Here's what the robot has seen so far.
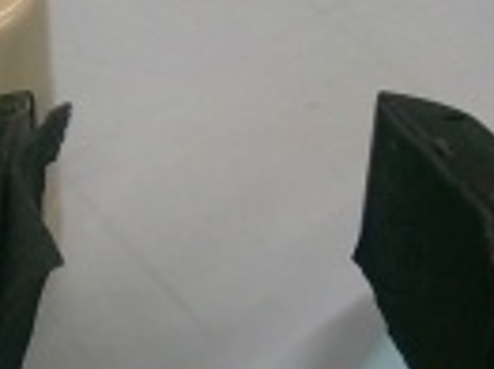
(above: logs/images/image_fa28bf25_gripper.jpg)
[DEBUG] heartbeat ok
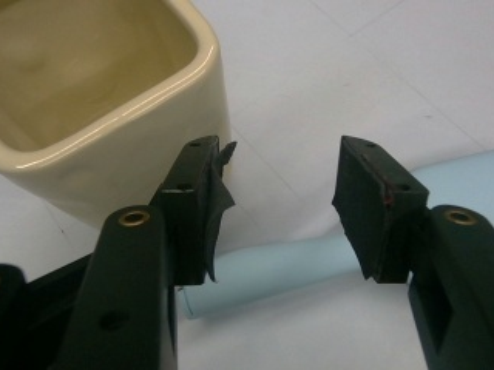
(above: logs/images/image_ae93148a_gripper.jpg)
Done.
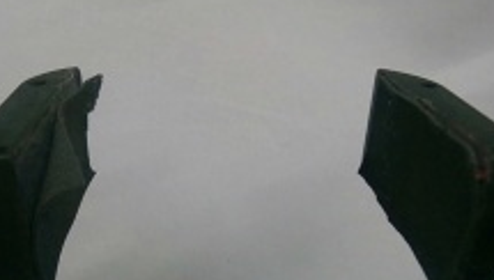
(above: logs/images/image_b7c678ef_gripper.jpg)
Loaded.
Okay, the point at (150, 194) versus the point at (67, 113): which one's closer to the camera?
The nearer one is the point at (67, 113).
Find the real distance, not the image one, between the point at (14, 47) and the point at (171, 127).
roughly 76mm
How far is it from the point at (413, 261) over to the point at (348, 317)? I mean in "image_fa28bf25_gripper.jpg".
Somewhere around 138mm.
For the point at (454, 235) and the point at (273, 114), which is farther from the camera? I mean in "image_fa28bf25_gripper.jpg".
The point at (273, 114), it's more distant.
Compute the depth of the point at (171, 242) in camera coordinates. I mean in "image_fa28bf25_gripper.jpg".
Maybe 242mm.
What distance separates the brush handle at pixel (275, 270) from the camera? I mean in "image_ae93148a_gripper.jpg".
About 161mm.
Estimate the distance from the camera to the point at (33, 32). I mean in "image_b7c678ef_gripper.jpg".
The depth is 200mm.
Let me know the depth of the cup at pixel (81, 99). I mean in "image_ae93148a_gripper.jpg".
The cup at pixel (81, 99) sits about 175mm away.
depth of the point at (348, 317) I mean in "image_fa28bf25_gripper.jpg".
It's roughly 237mm from the lens.
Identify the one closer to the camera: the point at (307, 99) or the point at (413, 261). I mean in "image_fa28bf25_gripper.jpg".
the point at (413, 261)
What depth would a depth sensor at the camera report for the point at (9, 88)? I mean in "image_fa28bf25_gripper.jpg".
The depth is 147mm.
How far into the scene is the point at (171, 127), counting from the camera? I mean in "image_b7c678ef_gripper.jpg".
177mm or so.
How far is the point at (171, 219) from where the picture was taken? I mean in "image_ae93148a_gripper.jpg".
It's roughly 82mm from the lens.
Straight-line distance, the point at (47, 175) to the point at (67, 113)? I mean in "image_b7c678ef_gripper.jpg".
15mm or so.
